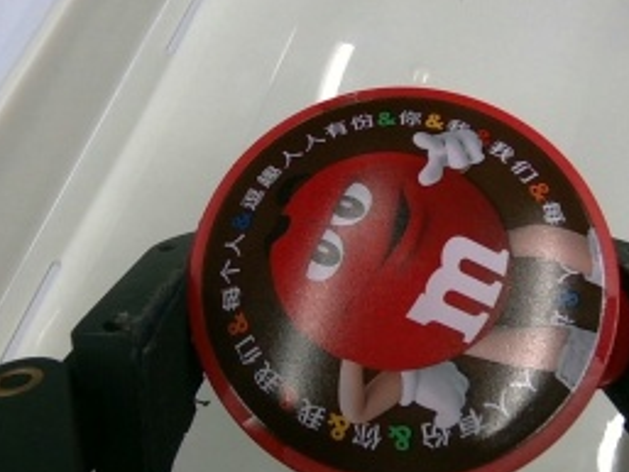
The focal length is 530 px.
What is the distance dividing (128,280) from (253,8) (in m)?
0.150

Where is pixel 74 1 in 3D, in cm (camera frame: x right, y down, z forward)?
(-7.4, -7.3, 16.8)

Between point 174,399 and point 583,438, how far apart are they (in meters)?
0.117

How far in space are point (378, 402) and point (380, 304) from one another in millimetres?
13

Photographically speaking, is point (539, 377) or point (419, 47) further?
point (419, 47)

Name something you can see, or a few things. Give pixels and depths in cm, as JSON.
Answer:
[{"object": "tub", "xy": [405, 294], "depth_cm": 7.2}, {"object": "tray", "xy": [133, 123], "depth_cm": 19.3}]

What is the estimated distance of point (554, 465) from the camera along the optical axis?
140mm

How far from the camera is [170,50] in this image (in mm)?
200

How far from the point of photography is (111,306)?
74 millimetres

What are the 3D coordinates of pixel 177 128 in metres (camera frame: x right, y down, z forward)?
(-0.048, -0.038, 0.190)

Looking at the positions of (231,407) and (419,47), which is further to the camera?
(419,47)

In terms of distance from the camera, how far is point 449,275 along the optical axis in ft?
0.234

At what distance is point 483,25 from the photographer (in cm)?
18.3

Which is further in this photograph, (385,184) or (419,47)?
(419,47)

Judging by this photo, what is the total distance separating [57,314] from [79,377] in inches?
4.69

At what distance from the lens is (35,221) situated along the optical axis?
18.1 centimetres

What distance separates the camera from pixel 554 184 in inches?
2.85

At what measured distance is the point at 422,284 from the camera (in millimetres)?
72
